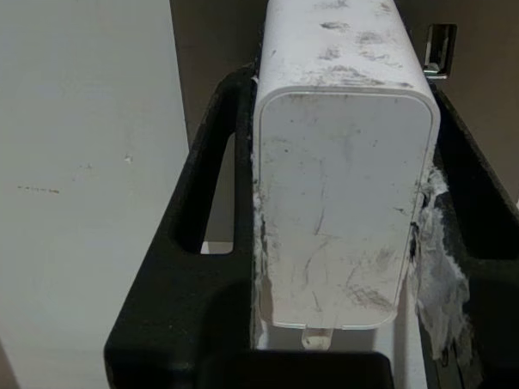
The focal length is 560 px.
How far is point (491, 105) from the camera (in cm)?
12.7
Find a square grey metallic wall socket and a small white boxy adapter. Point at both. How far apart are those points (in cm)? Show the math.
Square grey metallic wall socket: pixel (501, 54), depth: about 12.1 cm
Small white boxy adapter: pixel (341, 166), depth: about 9.5 cm
Difference in the image plane: about 4.3 cm
Depth difference = 12.1 - 9.5 = 2.6 cm
Straight-line distance = sqrt(difference in the image plane^2 + depth difference^2) = sqrt(4.3^2 + 2.6^2) = 5.0 cm
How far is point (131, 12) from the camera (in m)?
0.130
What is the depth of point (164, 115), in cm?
14.4
